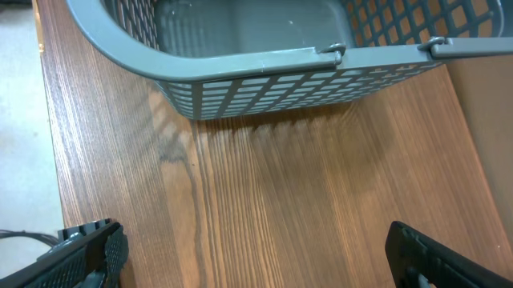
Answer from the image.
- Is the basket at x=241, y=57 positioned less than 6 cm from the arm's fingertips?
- no
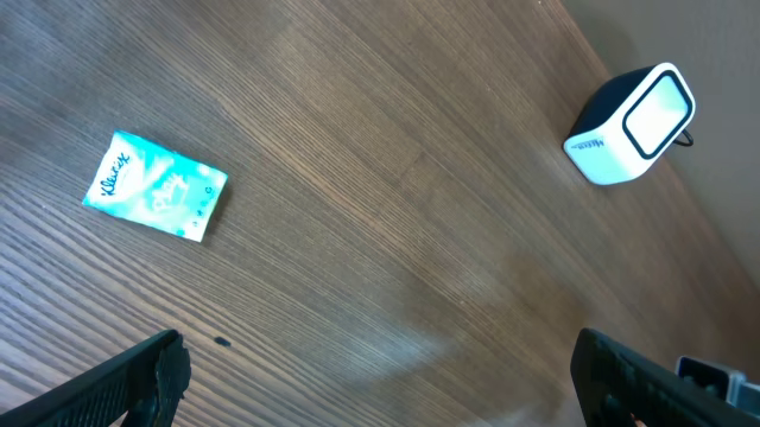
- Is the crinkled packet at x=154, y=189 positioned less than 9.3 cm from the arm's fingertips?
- no
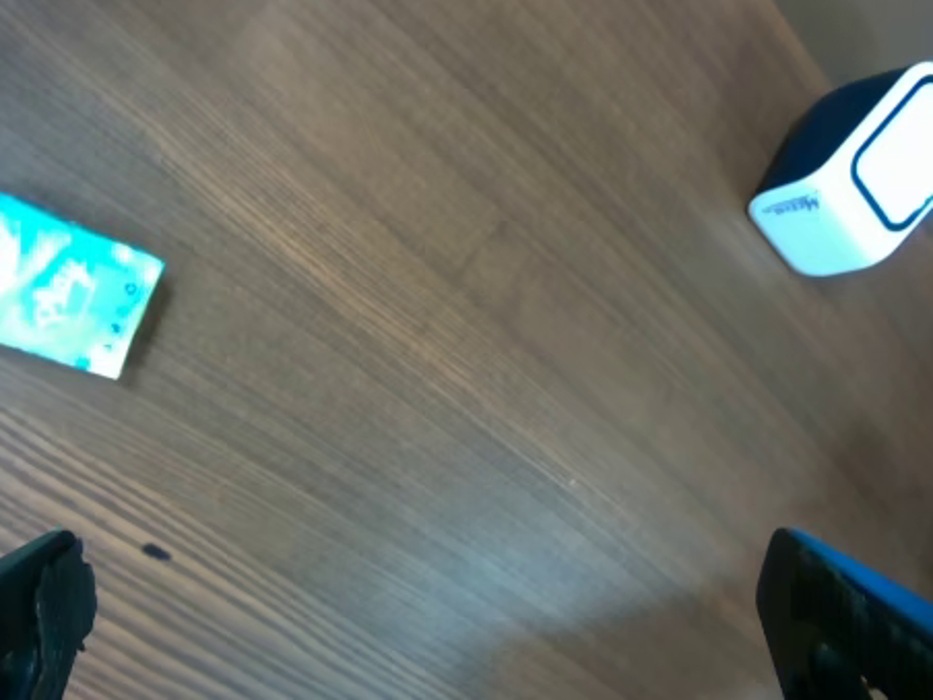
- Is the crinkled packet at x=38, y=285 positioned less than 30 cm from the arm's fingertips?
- yes
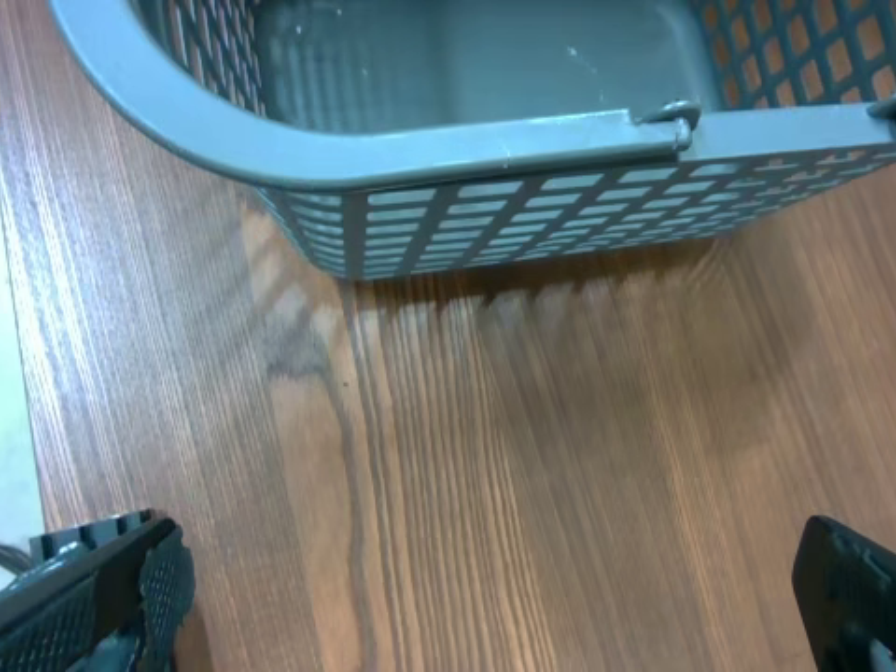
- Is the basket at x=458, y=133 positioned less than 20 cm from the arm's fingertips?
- yes
